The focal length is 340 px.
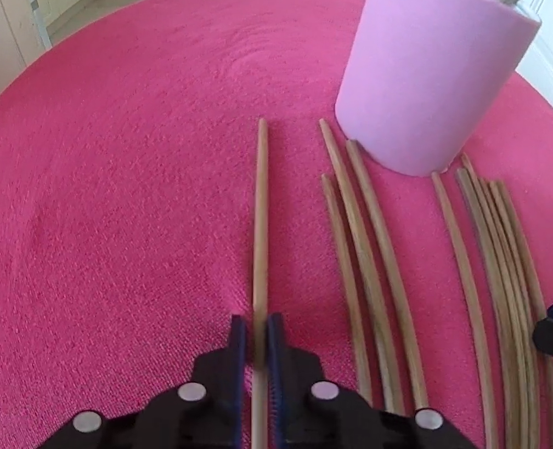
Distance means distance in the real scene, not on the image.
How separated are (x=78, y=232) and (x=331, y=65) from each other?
197 millimetres

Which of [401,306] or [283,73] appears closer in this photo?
[401,306]

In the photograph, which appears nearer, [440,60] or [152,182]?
[440,60]

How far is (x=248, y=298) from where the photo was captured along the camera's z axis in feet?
0.442

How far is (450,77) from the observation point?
12.3 centimetres

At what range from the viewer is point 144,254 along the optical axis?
138 millimetres

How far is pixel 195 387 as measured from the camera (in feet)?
0.257

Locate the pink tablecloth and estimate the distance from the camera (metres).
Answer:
(118, 202), 0.149 metres

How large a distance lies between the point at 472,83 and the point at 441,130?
0.033 meters

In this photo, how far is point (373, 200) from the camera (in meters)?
0.162

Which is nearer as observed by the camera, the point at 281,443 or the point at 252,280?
the point at 281,443

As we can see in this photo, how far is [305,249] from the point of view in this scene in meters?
0.149

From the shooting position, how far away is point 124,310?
0.409ft

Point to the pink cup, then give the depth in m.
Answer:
(424, 72), 0.127 m

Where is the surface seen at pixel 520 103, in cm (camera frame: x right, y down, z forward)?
(24.4, -12.3, 25.5)

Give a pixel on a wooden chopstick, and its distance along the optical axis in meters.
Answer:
(261, 231), 0.148 meters

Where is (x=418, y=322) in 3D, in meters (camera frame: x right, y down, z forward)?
(0.064, 0.043, 0.138)

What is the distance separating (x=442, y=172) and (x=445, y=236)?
0.144 ft

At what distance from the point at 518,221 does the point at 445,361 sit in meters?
0.107

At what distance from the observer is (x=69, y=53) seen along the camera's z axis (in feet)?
0.686
